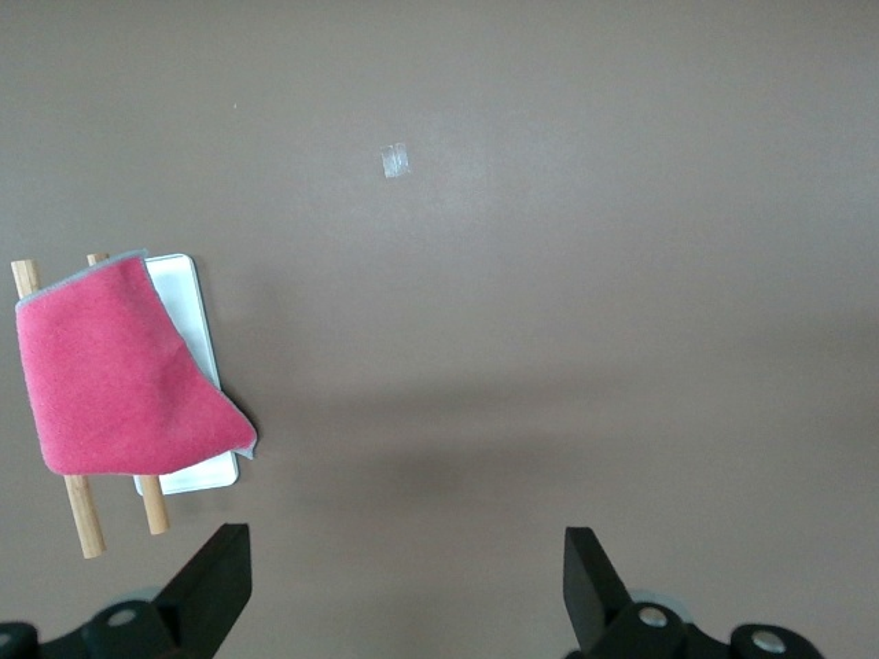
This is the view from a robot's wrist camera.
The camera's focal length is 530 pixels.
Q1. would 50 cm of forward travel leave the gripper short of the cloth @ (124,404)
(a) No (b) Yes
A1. a

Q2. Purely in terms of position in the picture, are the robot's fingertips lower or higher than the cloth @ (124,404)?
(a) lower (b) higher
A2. a

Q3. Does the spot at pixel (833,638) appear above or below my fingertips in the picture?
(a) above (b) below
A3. b

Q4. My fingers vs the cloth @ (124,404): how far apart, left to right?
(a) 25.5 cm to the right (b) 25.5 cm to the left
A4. b

